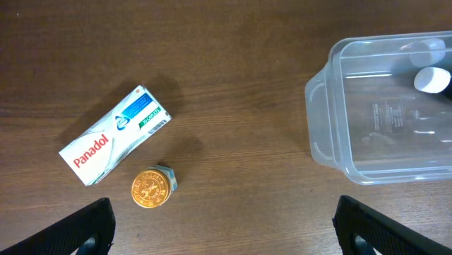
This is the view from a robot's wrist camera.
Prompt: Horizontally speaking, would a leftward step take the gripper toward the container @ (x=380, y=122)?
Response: no

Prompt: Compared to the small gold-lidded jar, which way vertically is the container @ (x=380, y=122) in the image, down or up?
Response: up

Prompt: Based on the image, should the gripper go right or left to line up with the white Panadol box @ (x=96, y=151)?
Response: left

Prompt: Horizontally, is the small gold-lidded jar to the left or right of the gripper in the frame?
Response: left

